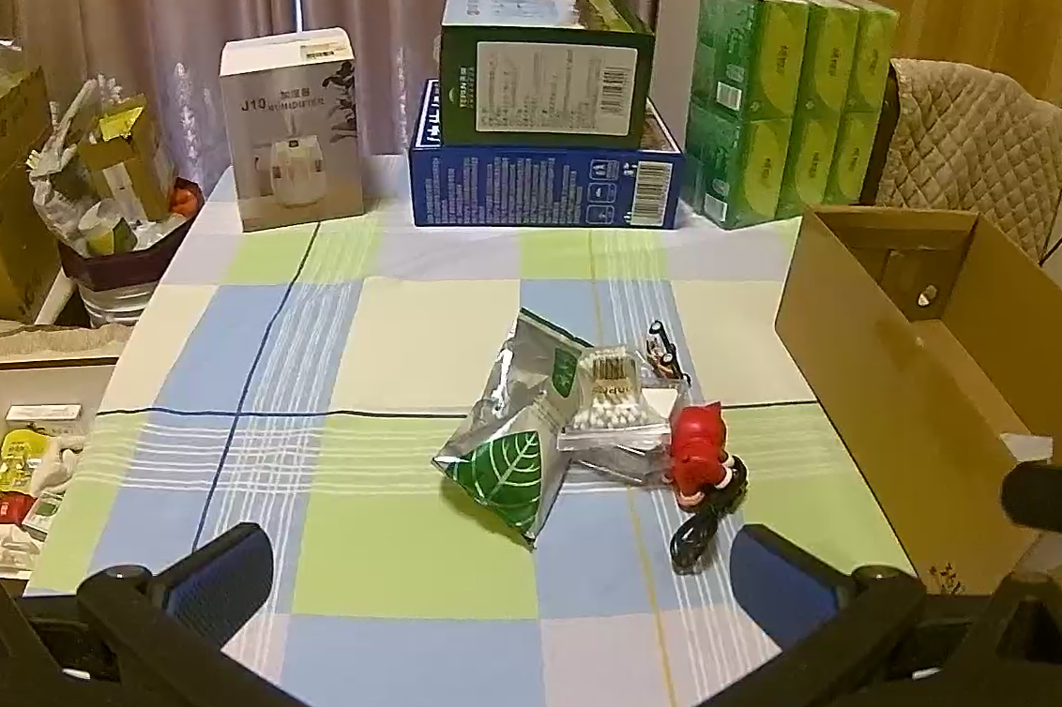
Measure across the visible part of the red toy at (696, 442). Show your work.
Physical span ≈ 6.4 cm
Edges: (692, 406), (704, 497)
Span in pixels = √((704 − 692)² + (497 − 406)²) = 92 px
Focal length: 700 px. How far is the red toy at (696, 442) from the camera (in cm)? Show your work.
Depth = focal length × physical span / span in pixels = 700 × 6.4 / 92 = 48.7 cm
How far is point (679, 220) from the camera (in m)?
0.762
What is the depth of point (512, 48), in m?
0.611
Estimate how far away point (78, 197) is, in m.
1.085
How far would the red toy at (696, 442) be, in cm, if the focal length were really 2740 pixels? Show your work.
Depth = focal length × physical span / span in pixels = 2740 × 6.4 / 92 = 190.6 cm
